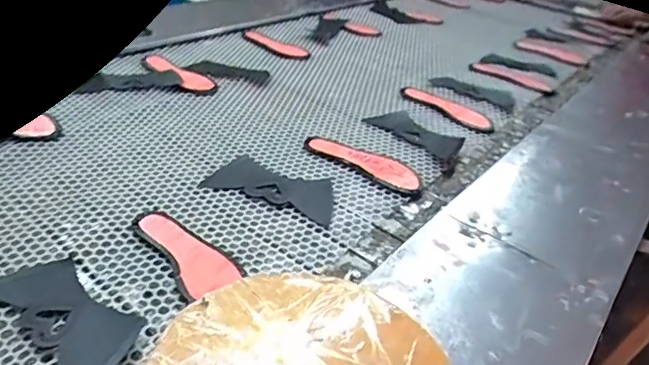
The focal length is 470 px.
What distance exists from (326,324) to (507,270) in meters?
0.290

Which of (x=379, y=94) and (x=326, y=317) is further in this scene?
(x=379, y=94)

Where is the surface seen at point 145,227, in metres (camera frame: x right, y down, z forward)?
(-0.237, 0.060, 0.623)

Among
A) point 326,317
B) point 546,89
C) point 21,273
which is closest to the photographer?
point 326,317

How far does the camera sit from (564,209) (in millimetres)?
716

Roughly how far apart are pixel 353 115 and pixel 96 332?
636 mm

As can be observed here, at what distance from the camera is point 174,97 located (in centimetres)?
96.2

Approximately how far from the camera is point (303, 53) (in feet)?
4.024

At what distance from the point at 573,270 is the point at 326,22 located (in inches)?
43.92

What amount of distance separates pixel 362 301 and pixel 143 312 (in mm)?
250

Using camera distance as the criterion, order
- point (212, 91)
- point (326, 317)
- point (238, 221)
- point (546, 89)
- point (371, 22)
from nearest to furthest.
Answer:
point (326, 317), point (238, 221), point (212, 91), point (546, 89), point (371, 22)

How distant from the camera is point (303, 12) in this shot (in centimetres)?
153.1

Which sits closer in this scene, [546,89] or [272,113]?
[272,113]

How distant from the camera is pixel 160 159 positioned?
0.778 metres

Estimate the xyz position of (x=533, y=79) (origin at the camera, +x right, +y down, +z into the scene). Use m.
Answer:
(0.540, -0.266, 1.215)

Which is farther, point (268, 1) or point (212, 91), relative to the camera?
point (268, 1)

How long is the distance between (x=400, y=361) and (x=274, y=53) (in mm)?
1000

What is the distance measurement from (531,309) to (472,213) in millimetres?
170

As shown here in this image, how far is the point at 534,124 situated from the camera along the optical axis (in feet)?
3.228

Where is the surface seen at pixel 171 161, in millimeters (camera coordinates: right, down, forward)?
(-252, -35, 777)

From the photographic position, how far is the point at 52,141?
0.782 meters

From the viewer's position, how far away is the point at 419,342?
0.399 m

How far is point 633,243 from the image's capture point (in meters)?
0.637
